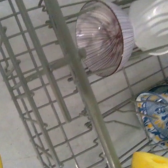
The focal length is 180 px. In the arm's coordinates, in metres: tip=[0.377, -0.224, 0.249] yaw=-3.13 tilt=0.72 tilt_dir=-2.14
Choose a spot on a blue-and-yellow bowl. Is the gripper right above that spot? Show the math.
Blue-and-yellow bowl: pixel (165, 119)
Going straight down, the gripper lands at: (6, 132)
Gap right in the picture ~ 0.257 m
Gap up in the picture ~ 0.019 m
Picture right, in the arm's axes = (cos(yaw), sin(yaw)) = (cos(-3.13), sin(-3.13)) = (-1.000, -0.012)
Picture up, in the arm's axes = (-sin(yaw), cos(yaw)) = (0.012, -1.000)
Move = gap right * picture right + gap up * picture up = 0.257 * (-1.000, -0.012) + 0.019 * (0.012, -1.000) = (-0.257, -0.022) m
New position = tip + move = (0.377, -0.224) + (-0.257, -0.022) = (0.120, -0.246) m
Distance to move = sqrt((-0.257)**2 + (-0.022)**2) = 0.258 m
Lined up (within 0.02 m)? 0.258 >= 0.02, so no
